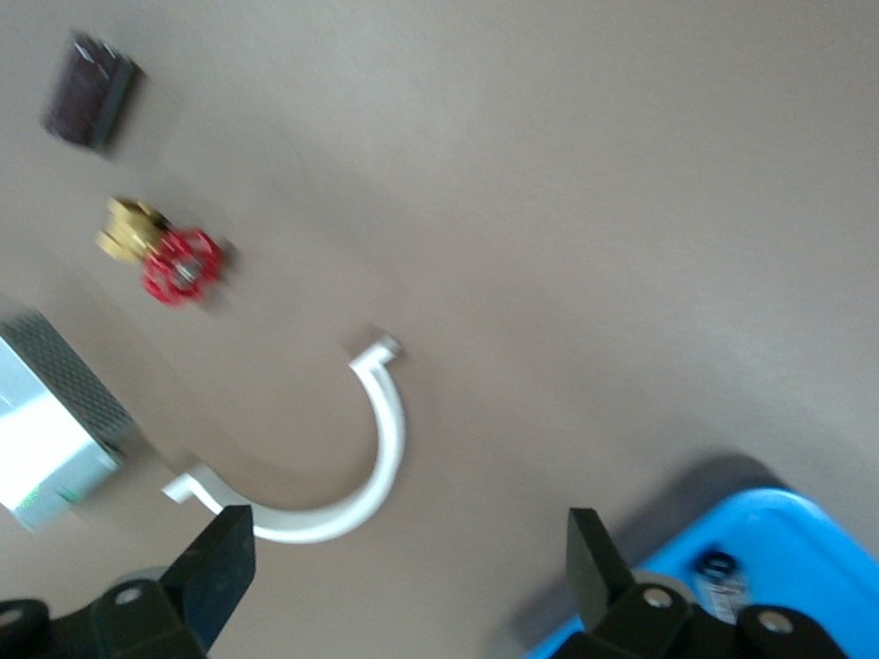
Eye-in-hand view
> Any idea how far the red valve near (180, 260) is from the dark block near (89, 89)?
114 mm
